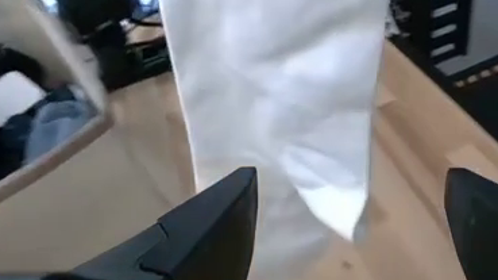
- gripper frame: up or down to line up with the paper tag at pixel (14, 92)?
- Down
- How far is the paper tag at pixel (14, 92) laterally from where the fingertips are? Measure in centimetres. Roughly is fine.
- Left: 27 centimetres
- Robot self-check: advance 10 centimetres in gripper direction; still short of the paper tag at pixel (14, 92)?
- Yep
